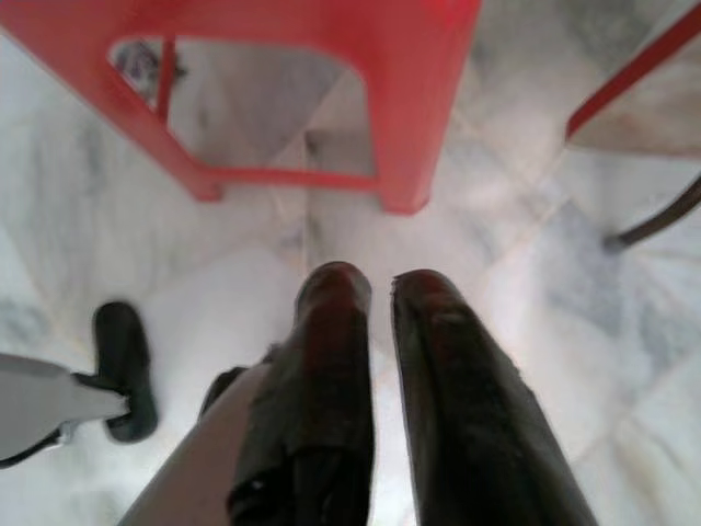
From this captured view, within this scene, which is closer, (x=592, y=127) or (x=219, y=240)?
(x=592, y=127)

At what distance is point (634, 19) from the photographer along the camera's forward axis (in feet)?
2.020

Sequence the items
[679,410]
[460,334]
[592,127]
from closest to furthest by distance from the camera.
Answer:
[460,334]
[592,127]
[679,410]

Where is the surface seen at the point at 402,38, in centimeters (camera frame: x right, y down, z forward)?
(2.7, -11.2, 22.2)

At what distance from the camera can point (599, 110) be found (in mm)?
308

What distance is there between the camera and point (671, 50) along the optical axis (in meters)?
0.237

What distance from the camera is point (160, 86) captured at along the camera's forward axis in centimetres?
50.2

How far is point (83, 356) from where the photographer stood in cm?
63.0

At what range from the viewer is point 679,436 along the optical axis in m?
0.606

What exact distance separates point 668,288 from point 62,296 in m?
0.859

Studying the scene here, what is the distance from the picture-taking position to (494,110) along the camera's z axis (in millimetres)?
619

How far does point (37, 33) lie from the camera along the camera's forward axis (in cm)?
26.4

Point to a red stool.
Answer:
[328,66]

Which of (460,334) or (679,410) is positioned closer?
(460,334)

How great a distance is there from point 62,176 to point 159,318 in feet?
0.820

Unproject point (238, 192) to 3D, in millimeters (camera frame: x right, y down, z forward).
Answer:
(-159, -96, 627)

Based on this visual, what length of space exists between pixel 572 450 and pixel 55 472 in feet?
2.399

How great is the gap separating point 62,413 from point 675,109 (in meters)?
0.575
